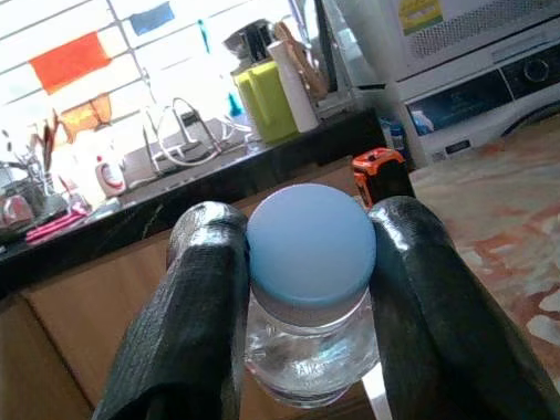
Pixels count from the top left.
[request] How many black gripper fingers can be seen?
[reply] There are two black gripper fingers.
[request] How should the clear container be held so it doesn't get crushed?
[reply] Gently, with a light grip.
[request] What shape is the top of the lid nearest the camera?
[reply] It is round, like a disc.
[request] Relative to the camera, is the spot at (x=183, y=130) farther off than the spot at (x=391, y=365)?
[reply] Yes
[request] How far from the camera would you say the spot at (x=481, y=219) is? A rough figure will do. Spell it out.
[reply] Five hundred nineteen millimetres
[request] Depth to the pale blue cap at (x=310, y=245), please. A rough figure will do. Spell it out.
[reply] Ninety-three millimetres
